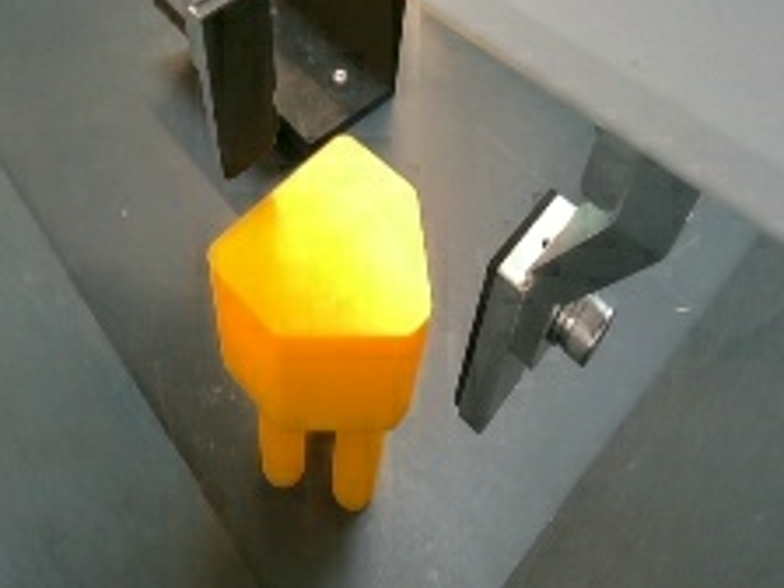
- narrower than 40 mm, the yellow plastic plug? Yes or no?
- No
